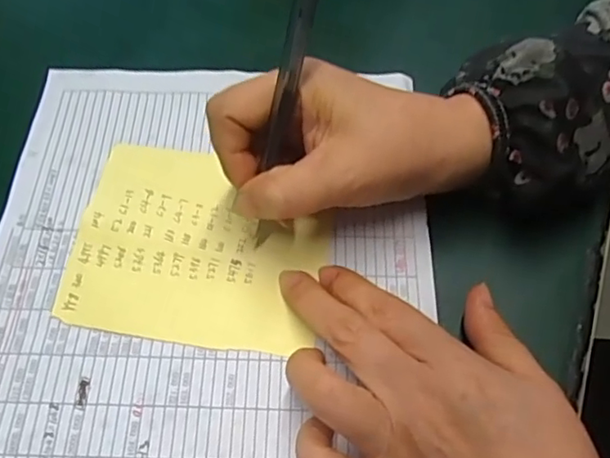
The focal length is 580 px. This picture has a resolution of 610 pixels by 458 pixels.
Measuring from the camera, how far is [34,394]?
0.788 ft

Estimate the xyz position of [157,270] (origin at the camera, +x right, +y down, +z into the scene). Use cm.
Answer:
(-6.8, 1.9, 26.5)

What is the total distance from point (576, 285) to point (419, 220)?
3.00 inches

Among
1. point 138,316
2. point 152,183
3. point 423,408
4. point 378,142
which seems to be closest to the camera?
point 423,408

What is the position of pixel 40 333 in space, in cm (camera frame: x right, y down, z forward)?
(-11.6, 4.6, 25.3)

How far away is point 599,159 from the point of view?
250 millimetres

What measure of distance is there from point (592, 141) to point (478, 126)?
5.1 centimetres

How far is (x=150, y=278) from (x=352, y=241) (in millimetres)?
96

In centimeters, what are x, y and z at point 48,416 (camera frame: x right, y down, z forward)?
(-10.5, 7.7, 23.6)

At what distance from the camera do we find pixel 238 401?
23.9 centimetres

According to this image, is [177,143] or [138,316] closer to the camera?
[138,316]

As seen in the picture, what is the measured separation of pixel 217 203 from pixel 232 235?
0.020m

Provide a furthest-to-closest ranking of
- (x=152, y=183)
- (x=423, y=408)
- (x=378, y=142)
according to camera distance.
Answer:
(x=152, y=183) > (x=378, y=142) > (x=423, y=408)

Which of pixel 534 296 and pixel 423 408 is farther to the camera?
pixel 534 296

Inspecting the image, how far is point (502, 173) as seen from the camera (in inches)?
9.92

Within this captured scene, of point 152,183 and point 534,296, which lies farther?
point 152,183

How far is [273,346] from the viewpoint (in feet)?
0.819

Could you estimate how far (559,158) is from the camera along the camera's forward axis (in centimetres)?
24.1

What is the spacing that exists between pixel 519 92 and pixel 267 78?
0.350 ft

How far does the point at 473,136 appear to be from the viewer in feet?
0.785

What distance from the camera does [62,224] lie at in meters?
0.280

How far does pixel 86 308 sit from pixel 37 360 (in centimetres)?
2.9

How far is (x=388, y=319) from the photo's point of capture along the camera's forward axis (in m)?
0.230
